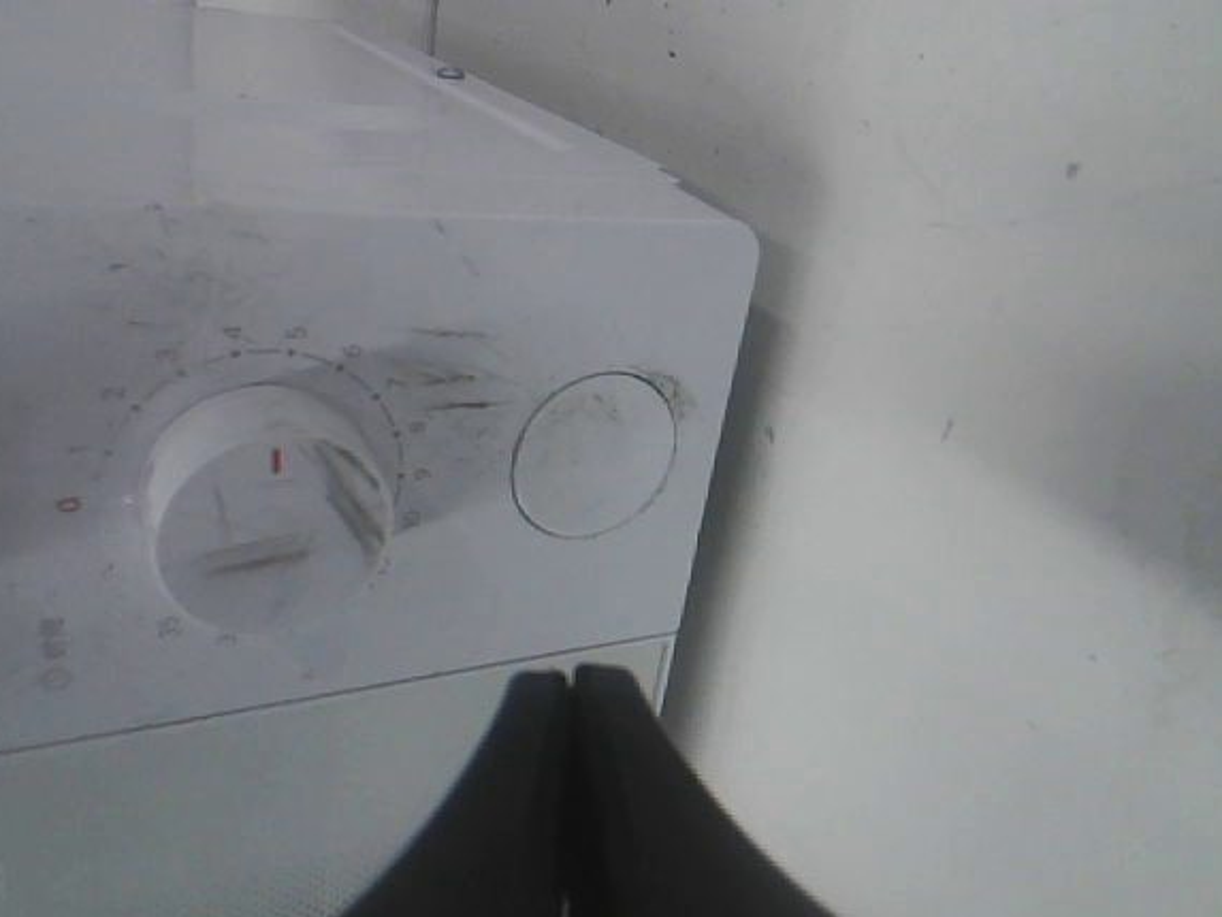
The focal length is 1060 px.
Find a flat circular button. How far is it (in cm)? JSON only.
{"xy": [596, 457], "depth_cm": 20.5}
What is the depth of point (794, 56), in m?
0.216
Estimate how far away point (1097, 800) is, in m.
0.164
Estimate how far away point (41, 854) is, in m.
0.193
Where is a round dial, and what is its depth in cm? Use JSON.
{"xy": [267, 502], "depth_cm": 16.1}
